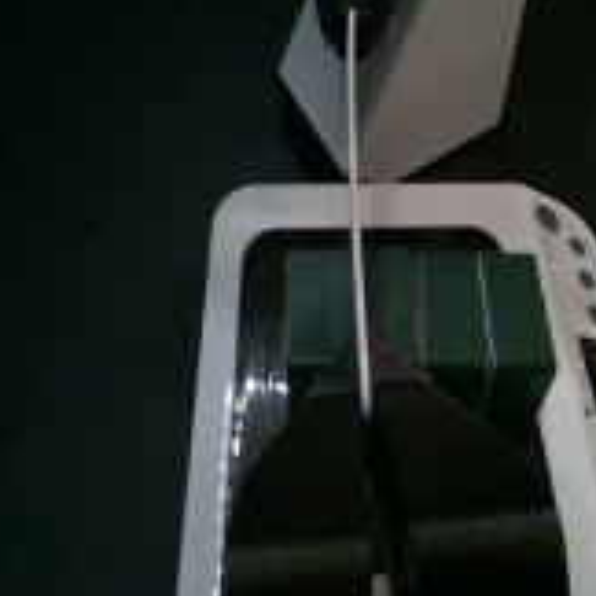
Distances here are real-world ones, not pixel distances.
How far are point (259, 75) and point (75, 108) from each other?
0.10 m

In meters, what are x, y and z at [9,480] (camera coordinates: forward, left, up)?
(0.233, 0.111, -0.053)

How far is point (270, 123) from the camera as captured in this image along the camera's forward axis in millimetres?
324

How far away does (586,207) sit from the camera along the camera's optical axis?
29.0 cm

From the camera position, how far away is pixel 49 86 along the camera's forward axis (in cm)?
34.2

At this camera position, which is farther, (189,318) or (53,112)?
(53,112)

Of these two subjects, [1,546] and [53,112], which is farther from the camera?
[53,112]

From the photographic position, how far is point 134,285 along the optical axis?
274 millimetres

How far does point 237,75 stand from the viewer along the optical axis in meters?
0.34

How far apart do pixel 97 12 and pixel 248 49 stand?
101 millimetres

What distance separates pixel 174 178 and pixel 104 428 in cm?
10.9

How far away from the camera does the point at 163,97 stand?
1.101 feet

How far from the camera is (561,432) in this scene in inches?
7.81

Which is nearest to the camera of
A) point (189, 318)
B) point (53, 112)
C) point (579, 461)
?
point (579, 461)

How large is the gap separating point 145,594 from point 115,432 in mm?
52

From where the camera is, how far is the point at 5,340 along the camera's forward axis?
26.2cm

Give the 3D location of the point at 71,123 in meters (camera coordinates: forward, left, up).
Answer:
(0.327, 0.124, 0.072)
